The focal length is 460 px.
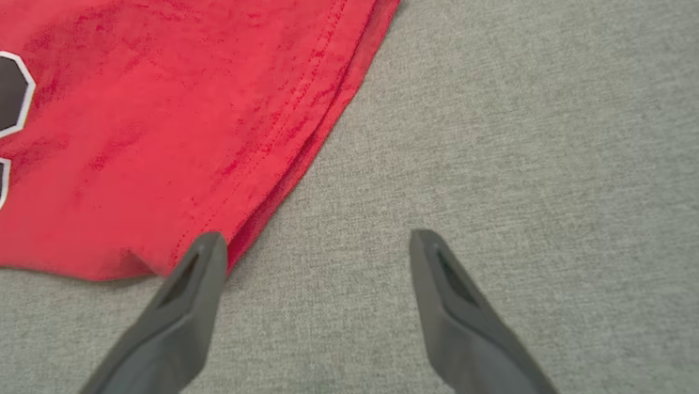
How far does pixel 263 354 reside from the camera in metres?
0.155

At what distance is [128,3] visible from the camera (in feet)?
0.685

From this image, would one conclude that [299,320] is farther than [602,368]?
Yes

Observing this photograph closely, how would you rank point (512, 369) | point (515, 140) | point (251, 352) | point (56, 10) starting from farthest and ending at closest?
point (56, 10), point (515, 140), point (251, 352), point (512, 369)

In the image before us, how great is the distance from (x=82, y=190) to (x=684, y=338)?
0.730 ft

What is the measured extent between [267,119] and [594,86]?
4.97 inches

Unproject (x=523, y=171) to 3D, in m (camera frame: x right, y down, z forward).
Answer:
(0.061, -0.009, 0.170)

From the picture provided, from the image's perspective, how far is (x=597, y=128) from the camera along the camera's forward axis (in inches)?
6.85

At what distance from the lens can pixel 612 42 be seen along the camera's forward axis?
0.638 feet

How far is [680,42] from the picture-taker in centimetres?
18.8

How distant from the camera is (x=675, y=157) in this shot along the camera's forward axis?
16.2 cm

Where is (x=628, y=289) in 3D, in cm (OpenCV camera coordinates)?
(8.1, 2.7, 14.4)

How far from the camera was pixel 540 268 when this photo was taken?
152 millimetres

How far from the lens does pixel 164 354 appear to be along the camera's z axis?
2.87 inches

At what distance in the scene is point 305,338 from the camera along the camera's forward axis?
155 mm

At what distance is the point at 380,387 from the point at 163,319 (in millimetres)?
86

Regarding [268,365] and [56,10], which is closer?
[268,365]

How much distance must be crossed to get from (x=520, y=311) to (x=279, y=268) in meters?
0.081

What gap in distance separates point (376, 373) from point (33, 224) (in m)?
0.164

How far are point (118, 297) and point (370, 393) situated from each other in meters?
0.108

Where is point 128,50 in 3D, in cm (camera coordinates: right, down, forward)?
(-10.7, -7.1, 21.5)

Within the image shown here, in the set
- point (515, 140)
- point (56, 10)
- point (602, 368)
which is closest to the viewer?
point (602, 368)
